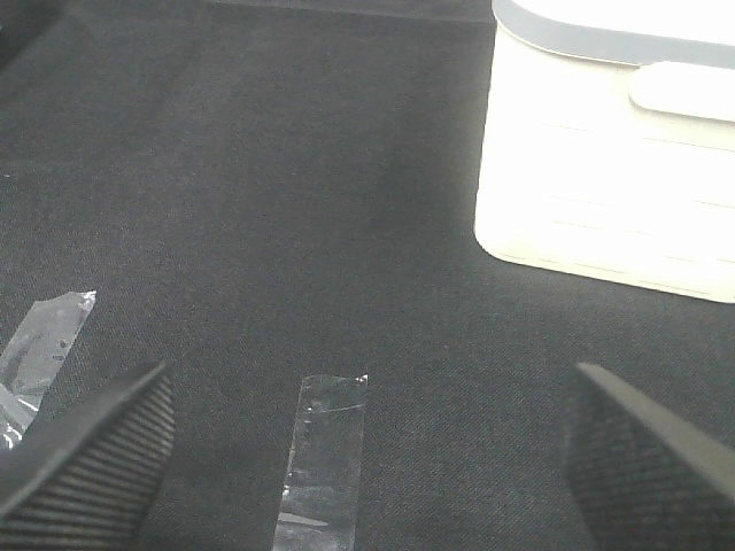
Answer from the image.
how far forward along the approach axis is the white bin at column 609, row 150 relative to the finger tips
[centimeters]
Around 23.3 cm to go.
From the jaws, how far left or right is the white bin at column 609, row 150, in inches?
5.7 in to the right to line up with the white bin at column 609, row 150.
